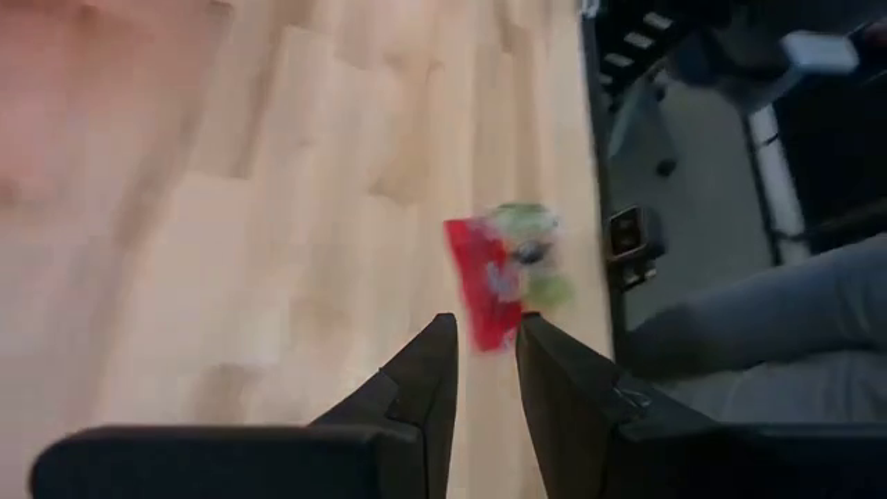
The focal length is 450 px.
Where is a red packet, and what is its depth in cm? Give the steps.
Pixel: (488, 270)
Endpoints: (473, 218), (505, 344)
Size in the image = √((505 - 473)² + (344 - 218)²) = 130 px
Actual size ≈ 10.9 cm
Depth = focal length · actual size / size in the image = 450 · 10.9 / 130 = 37.7 cm
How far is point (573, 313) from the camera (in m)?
0.397
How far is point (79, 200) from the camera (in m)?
0.279
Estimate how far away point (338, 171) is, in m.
0.355
